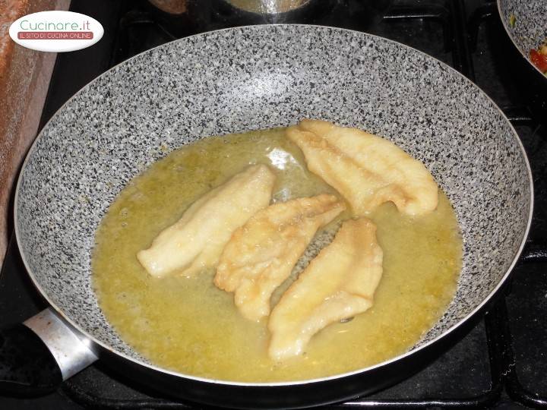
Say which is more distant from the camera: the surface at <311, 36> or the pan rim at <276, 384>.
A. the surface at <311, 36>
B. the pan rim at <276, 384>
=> A
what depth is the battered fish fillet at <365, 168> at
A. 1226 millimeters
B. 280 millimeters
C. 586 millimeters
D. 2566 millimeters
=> C
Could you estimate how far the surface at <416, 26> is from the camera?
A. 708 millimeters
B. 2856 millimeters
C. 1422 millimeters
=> A
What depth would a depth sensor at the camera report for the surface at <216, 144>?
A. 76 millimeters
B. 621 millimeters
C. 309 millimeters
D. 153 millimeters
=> B
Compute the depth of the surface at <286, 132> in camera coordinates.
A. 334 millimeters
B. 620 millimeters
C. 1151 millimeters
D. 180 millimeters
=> B
